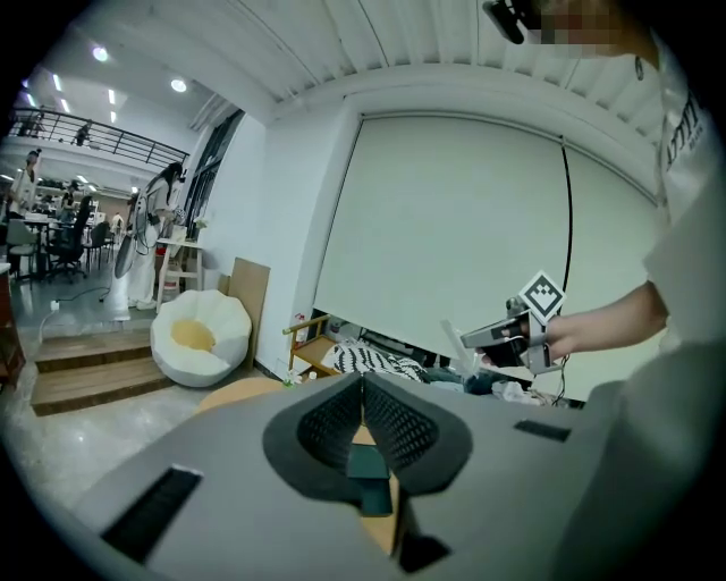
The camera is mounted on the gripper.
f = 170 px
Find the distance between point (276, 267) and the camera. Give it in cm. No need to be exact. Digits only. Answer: 130
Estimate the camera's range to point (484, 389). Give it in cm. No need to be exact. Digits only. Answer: 105
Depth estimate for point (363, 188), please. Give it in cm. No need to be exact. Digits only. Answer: 123
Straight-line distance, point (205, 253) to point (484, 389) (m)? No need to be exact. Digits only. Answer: 3.52
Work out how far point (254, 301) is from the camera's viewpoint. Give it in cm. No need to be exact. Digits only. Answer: 139
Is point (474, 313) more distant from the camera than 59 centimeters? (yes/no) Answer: Yes.
